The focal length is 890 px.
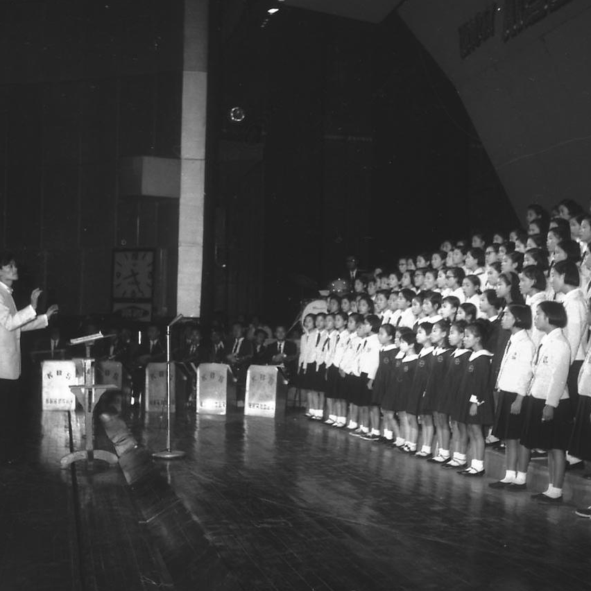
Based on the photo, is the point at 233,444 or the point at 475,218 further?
the point at 475,218

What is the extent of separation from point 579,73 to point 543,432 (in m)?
5.97

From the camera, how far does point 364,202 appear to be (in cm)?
1841

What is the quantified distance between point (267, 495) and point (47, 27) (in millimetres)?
13661

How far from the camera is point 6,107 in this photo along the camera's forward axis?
57.7 ft

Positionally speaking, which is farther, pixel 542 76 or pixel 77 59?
pixel 77 59

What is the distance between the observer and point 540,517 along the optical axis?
5.70m

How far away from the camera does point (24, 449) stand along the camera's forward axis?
8784mm

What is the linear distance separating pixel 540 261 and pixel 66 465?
4.52 meters

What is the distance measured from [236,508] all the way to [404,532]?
125cm

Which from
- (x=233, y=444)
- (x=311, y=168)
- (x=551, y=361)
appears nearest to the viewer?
(x=551, y=361)

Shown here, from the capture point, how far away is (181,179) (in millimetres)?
16496

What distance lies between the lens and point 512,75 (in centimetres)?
1200

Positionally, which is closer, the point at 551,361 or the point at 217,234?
the point at 551,361

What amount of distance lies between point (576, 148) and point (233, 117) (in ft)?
30.8

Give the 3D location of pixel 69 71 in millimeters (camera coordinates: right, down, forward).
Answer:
(-4430, -4390, 17353)

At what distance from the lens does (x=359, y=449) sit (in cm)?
892

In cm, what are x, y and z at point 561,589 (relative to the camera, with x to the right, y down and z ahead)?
(125, 138, 415)

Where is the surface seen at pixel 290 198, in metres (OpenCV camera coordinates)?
(-0.11, -1.98, 18.03)

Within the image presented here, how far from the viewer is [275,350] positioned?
13464mm

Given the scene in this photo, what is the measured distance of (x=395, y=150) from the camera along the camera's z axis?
17.9 metres

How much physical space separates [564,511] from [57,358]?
9900 mm

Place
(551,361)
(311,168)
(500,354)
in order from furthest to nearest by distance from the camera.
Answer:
(311,168) → (500,354) → (551,361)
